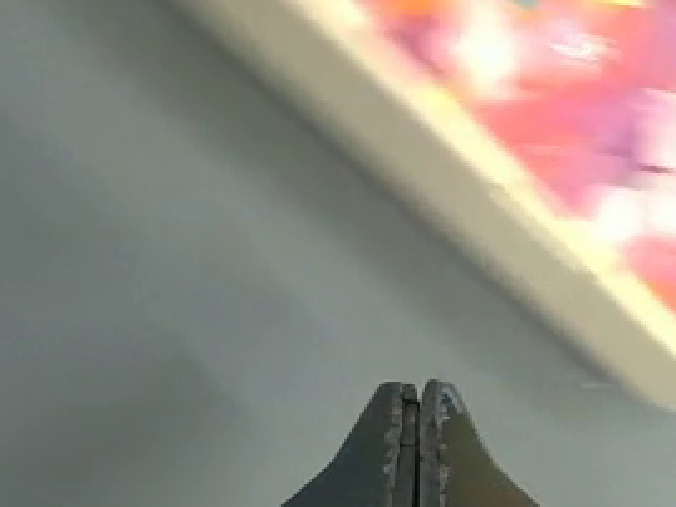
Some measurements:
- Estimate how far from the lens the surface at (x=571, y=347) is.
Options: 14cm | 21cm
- 21cm
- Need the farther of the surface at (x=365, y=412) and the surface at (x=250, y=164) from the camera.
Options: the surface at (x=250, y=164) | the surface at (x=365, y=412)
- the surface at (x=250, y=164)
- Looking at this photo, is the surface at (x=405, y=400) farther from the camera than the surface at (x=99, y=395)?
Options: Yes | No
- No
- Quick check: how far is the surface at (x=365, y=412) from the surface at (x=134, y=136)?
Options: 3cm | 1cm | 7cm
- 7cm
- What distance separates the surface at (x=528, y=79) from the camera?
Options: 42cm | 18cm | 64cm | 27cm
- 18cm
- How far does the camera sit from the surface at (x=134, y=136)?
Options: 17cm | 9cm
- 17cm
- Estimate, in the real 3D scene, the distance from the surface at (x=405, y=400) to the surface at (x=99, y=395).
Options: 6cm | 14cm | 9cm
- 6cm
